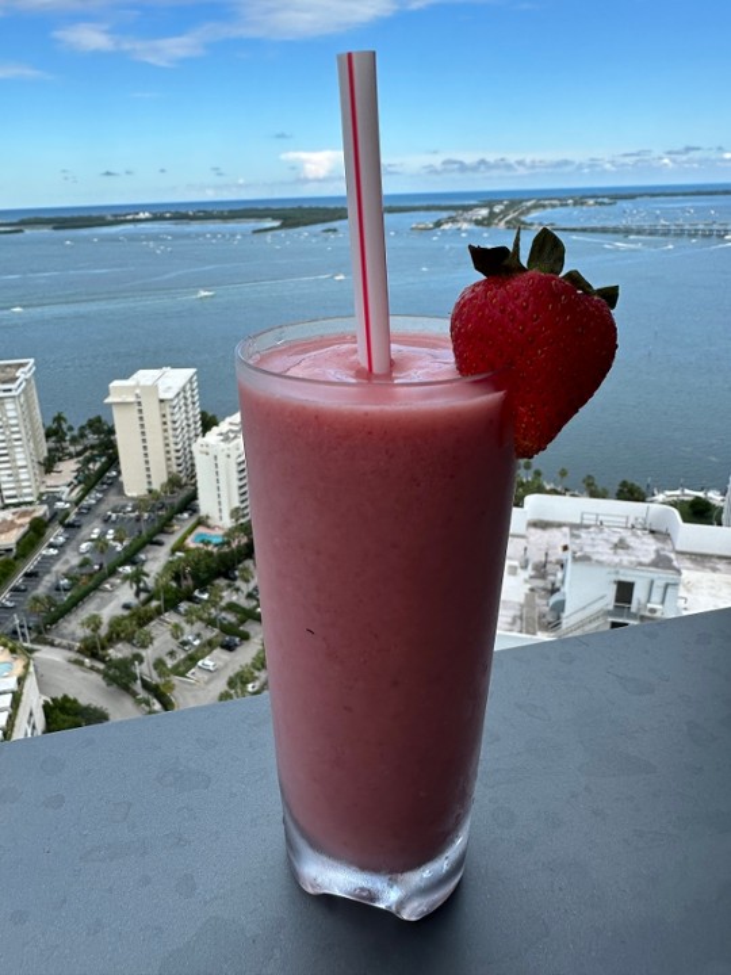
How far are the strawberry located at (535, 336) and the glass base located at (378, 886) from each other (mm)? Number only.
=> 174
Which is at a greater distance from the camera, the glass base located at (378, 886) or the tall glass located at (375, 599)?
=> glass base
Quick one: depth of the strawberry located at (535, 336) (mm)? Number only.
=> 243
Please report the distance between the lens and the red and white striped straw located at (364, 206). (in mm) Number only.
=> 252
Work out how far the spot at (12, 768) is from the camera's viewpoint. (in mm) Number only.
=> 358
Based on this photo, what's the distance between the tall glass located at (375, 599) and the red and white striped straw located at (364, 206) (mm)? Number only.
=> 100
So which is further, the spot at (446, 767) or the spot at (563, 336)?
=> spot at (446, 767)
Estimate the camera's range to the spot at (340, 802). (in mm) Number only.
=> 297
